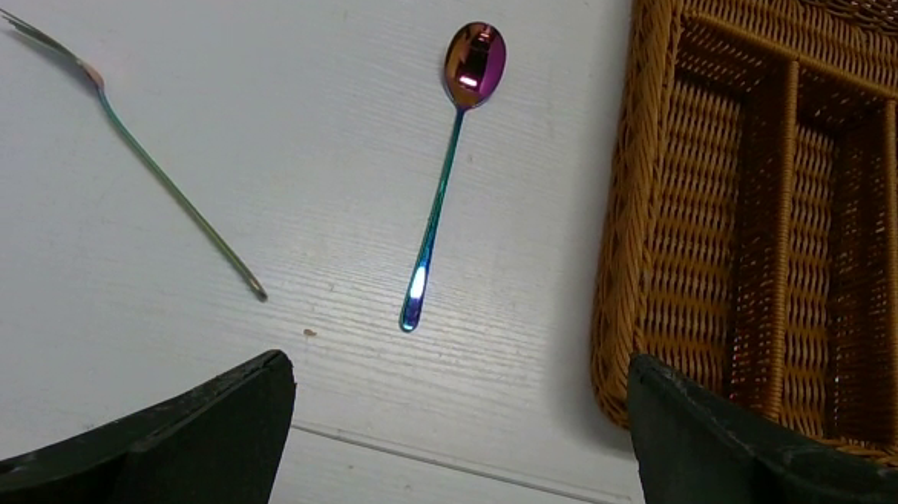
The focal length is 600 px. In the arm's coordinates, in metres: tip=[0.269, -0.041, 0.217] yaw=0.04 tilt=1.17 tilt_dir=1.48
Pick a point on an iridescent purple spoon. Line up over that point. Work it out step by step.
Iridescent purple spoon: at (478, 54)
Going straight down, the gripper lands at: (365, 420)
Offset right in the image: about 0.057 m
Offset up in the image: about 0.235 m
Image right, in the arm's axes = (cos(yaw), sin(yaw)) = (cos(0.04), sin(0.04)) = (0.999, 0.040)
Image up, in the arm's axes = (-sin(yaw), cos(yaw)) = (-0.040, 0.999)
Move = offset right * image right + offset up * image up = 0.057 * (0.999, 0.040) + 0.235 * (-0.040, 0.999) = (0.048, 0.237) m
Goal = tip + move = (0.269, -0.041) + (0.048, 0.237) = (0.317, 0.196) m
Distance to move = sqrt(0.048^2 + 0.237^2) = 0.242 m
Lined up before the move (within 0.02 m)? 0.242 >= 0.02, so no
